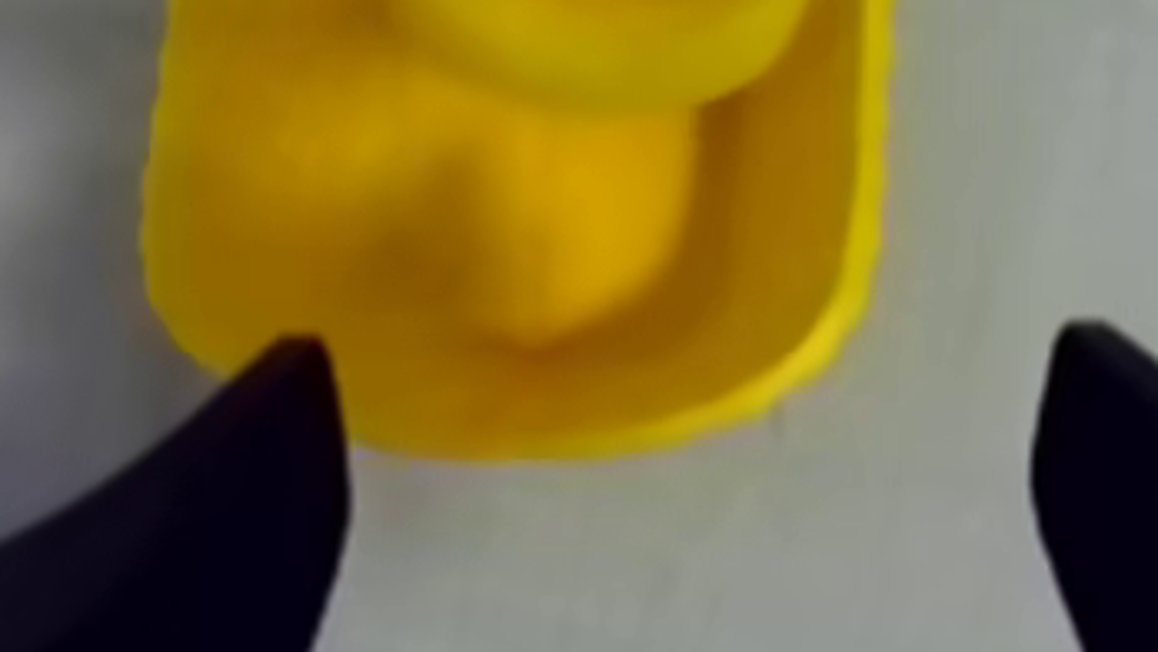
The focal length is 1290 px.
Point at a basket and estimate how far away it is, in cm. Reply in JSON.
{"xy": [517, 167], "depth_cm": 43.5}
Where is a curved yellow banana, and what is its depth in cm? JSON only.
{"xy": [640, 51], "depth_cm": 43.1}
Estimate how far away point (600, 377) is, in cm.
37.0
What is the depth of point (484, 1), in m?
0.441
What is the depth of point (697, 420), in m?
0.310
